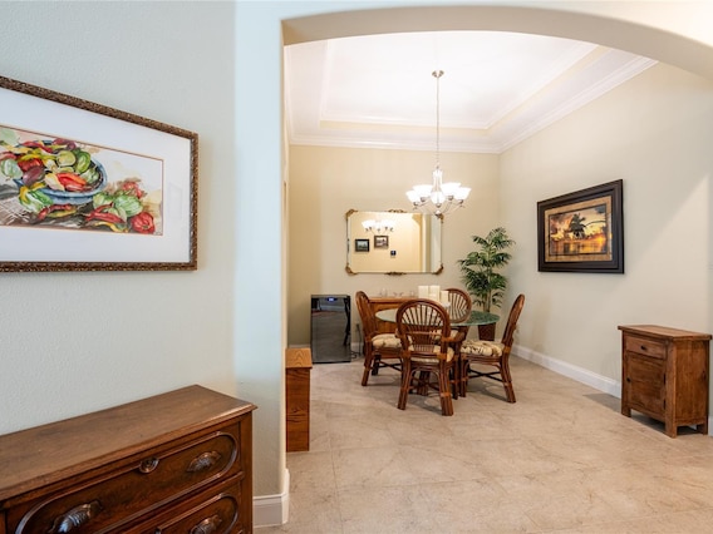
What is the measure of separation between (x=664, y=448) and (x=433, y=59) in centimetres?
375

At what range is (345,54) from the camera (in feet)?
11.5

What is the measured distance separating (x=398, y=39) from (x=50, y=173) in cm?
306

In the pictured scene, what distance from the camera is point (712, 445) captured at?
2576 millimetres

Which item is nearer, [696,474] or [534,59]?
[696,474]

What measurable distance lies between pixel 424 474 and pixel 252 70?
2.44m

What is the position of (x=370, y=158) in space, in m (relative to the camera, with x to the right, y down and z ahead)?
(0.21, -1.64, 5.48)

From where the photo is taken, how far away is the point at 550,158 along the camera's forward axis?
453 cm

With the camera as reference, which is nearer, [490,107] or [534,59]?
[534,59]

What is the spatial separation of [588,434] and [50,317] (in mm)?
3382

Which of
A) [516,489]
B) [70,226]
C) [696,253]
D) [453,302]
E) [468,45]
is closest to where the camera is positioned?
[70,226]

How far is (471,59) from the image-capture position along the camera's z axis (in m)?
3.63

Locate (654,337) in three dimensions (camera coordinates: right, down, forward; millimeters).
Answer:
(2284, 546, 2805)

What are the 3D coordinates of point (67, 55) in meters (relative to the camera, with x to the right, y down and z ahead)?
(-1.01, -0.74, 1.25)

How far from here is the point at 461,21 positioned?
6.40 ft

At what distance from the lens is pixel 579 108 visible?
13.4 ft

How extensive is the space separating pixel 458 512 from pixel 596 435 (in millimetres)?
1546

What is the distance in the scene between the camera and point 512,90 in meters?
4.31

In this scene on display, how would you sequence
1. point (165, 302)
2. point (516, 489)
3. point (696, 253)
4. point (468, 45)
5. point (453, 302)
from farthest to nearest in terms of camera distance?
1. point (453, 302)
2. point (468, 45)
3. point (696, 253)
4. point (516, 489)
5. point (165, 302)

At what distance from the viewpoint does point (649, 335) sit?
2.85 meters

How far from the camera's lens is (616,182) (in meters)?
3.53

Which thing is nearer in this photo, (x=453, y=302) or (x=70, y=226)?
(x=70, y=226)

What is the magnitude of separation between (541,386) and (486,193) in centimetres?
306
